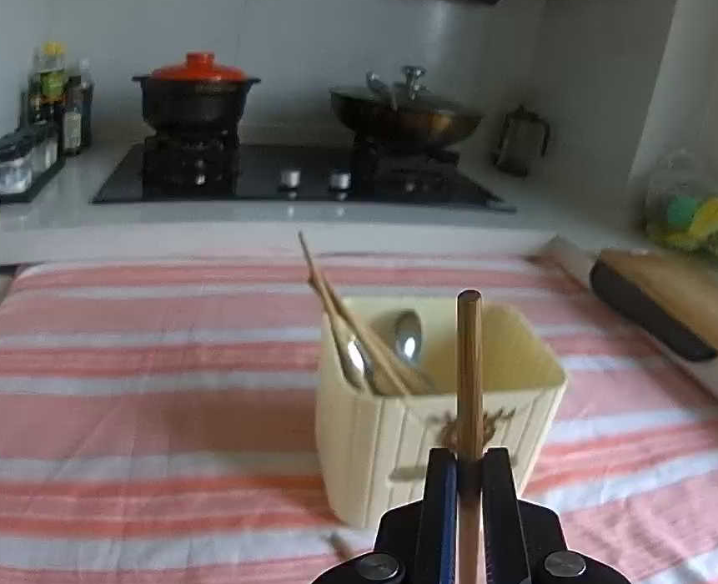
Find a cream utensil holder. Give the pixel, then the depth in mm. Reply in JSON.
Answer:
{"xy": [439, 415], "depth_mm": 300}

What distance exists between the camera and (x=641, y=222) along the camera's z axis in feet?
3.212

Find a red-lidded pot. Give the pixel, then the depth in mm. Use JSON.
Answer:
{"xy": [198, 93], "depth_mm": 814}

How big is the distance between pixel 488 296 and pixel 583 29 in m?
0.814

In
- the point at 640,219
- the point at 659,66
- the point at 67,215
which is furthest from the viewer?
the point at 640,219

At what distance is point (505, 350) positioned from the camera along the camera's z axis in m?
0.393

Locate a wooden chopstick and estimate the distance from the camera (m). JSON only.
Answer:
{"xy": [469, 364], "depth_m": 0.142}

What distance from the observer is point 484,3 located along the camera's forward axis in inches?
45.99

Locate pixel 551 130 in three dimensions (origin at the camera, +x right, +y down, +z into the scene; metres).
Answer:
(0.469, -0.417, 1.191)

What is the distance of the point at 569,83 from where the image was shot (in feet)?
3.657

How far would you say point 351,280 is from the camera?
27.45 inches

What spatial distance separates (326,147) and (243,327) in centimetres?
75.0

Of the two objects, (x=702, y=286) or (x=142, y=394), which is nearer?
(x=142, y=394)

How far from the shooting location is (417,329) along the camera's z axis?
403mm

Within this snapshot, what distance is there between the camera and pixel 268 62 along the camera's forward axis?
1.127 metres

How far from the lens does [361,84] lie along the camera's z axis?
3.951 feet

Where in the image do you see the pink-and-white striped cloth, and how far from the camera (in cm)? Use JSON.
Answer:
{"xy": [134, 490], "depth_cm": 34.3}

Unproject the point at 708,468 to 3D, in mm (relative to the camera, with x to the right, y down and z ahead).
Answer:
(348, 178, 411)

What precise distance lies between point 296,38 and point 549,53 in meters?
0.641

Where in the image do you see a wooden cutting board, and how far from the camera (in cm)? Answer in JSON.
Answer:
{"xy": [697, 303], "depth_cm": 60.8}

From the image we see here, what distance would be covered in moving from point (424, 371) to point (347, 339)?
0.088 metres

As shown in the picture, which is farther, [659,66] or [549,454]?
[659,66]

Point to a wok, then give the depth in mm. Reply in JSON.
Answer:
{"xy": [405, 115], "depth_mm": 871}
